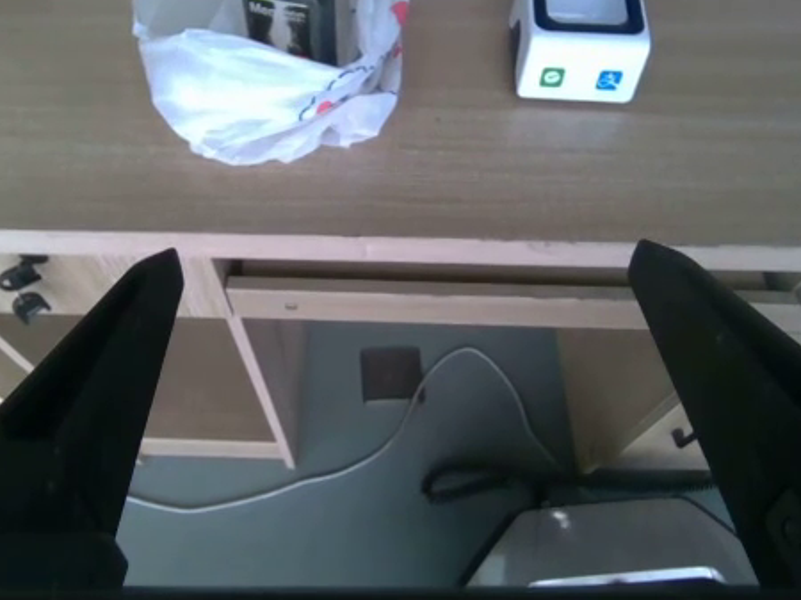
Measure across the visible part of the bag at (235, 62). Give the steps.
Physical size ~ 19.6 cm
Opposite edges: (143, 62), (401, 62)
Size in pixels = 401 - 143 = 258 px
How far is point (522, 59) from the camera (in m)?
0.464
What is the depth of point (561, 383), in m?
1.090
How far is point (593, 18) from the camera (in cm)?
45.4
